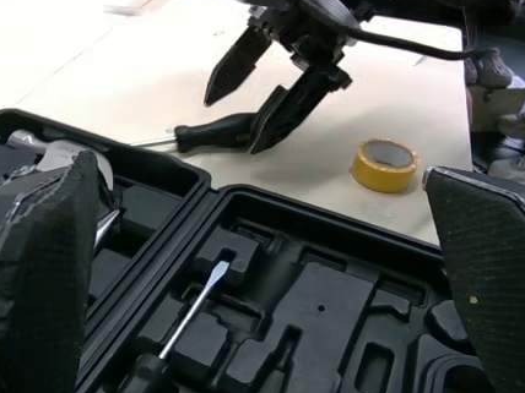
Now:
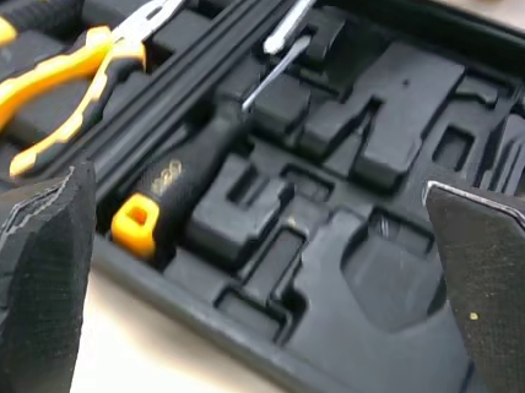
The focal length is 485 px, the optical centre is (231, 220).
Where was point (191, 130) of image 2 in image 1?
[111, 390]
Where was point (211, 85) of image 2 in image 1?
[131, 330]
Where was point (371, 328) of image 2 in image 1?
out of view
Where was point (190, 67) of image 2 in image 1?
[109, 316]
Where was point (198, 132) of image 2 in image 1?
out of view
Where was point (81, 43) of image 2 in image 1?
out of view
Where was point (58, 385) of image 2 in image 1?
on the gripper
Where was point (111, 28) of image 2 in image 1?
hidden
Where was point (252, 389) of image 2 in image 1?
out of view
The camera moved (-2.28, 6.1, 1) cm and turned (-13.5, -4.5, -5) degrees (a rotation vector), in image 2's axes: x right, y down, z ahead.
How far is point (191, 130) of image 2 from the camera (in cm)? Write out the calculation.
Match in image 1: (111, 390)
Lens distortion: small
Corrected for the turn = (111, 390) rotated by (13.5, 4.5, 5) degrees = (147, 259)
Parallax in y = 259 - 130 = 129 px
Pixels from centre = 259 - 220 = 39 px
Depth = (focal length * move down - pixels from centre * move ahead) / parallax = (485 * 6.1 - 39 * 1) / 129 = (2958.5 - 39) / 129 = 2919.5 / 129 = 22.6 cm
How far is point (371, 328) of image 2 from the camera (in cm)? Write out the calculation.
Match in image 1: out of view, so can't triangulate
Depth by eye: about 17.6 cm
